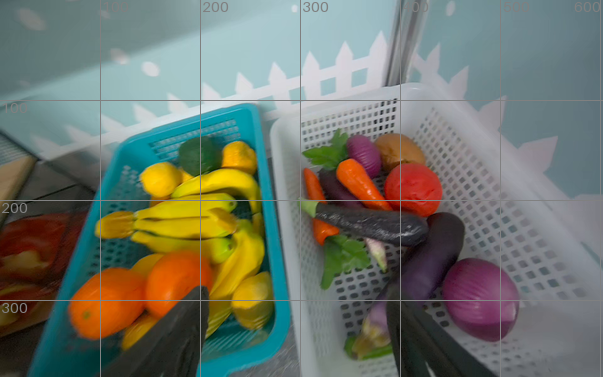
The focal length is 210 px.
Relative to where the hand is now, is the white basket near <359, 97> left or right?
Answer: Right
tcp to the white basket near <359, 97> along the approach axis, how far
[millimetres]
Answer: 310 mm
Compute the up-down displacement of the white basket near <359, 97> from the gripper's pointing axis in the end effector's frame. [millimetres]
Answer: Up: 44 mm
